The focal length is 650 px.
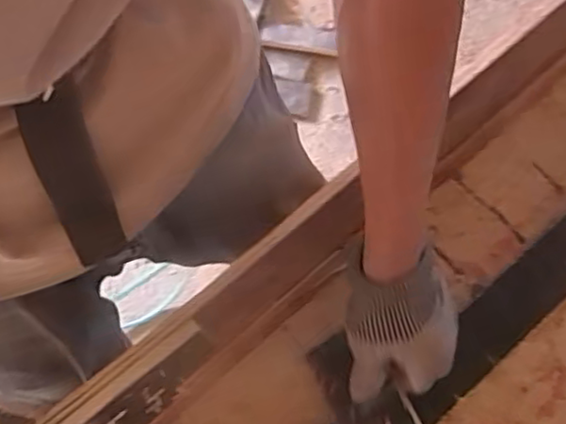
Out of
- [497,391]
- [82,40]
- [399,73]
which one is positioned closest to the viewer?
[82,40]

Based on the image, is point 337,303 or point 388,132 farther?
point 337,303

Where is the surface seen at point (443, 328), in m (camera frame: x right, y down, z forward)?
(0.125, 0.091, 0.491)

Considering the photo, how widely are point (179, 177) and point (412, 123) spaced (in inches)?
6.46

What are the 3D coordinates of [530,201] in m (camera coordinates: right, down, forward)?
(0.264, -0.012, 0.669)

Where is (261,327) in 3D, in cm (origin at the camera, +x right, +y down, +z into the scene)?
(-2.0, 11.3, 63.0)

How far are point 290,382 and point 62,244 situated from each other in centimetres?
29.1

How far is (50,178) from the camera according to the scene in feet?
1.233

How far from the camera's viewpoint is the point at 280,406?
609mm

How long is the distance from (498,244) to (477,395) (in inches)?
6.19

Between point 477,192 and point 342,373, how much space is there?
0.260 metres

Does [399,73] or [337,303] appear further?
[337,303]

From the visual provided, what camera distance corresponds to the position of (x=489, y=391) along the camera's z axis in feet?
1.944

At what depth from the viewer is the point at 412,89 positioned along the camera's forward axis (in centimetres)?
37.8

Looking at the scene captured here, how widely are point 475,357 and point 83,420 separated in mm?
346

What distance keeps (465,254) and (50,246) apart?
1.348ft

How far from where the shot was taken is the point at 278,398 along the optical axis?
613 mm

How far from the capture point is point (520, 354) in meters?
0.602

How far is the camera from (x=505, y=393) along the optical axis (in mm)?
589

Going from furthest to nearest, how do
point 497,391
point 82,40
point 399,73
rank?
point 497,391 > point 399,73 > point 82,40

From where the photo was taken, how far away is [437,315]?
1.593ft

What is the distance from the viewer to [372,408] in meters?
0.518

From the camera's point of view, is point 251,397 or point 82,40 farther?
point 251,397
